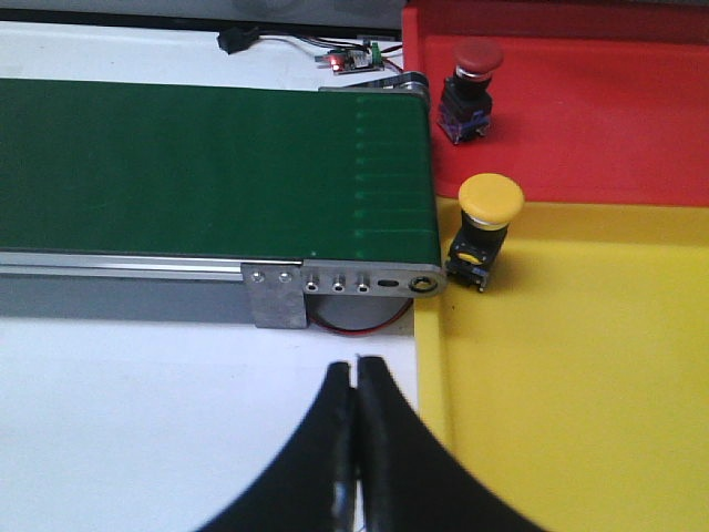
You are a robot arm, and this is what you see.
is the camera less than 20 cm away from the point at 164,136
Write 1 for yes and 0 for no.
0
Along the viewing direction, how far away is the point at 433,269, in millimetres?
The point at 433,269 lies at roughly 296 mm from the camera.
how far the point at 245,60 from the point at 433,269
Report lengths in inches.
A straight line from the point at 245,60 to the point at 433,269 would be 13.1 in long.
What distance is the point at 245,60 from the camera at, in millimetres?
In camera coordinates, the point at 245,60 has a depth of 525 mm.
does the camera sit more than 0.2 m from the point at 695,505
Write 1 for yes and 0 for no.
1
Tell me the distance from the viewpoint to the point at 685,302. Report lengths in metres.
The z-distance from the camera to the point at 685,302 is 0.366 m.
